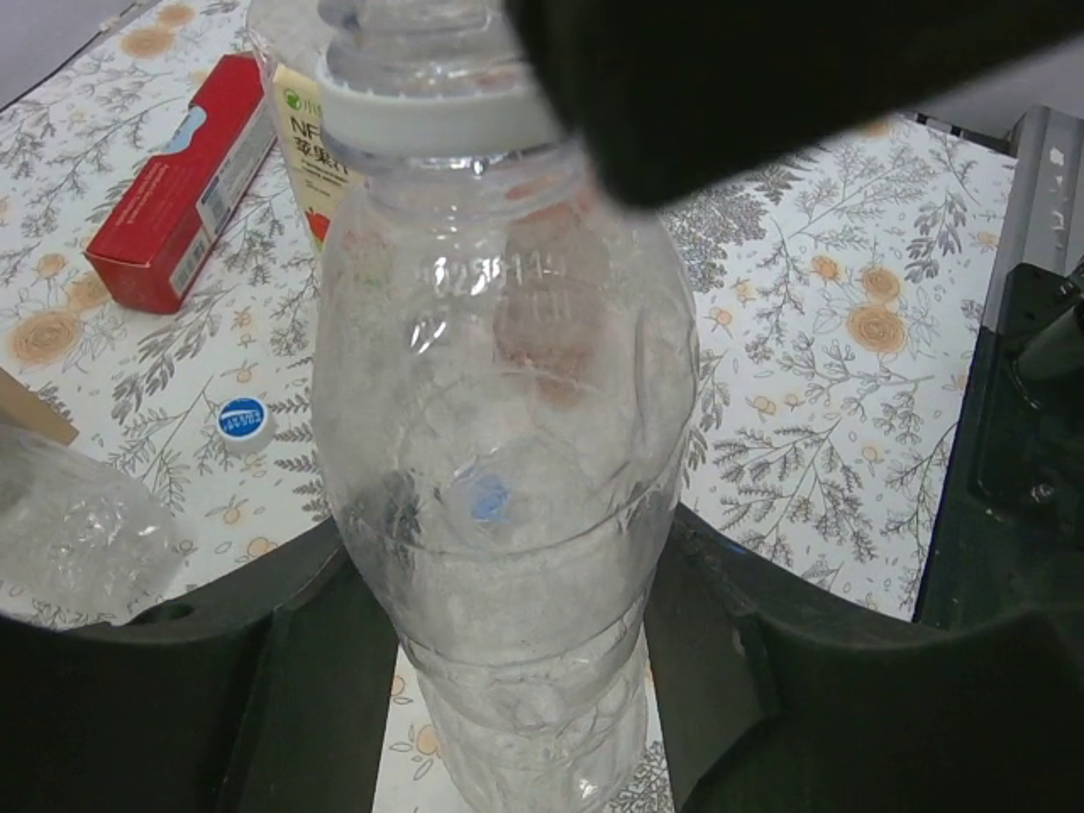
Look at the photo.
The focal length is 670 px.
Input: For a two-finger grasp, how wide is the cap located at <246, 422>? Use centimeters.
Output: About 3.0 centimeters, judging by the image.
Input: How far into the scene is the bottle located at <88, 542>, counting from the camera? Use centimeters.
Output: Looks like 34.5 centimeters.
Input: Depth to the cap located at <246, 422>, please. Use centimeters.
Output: Estimated at 36.7 centimeters.
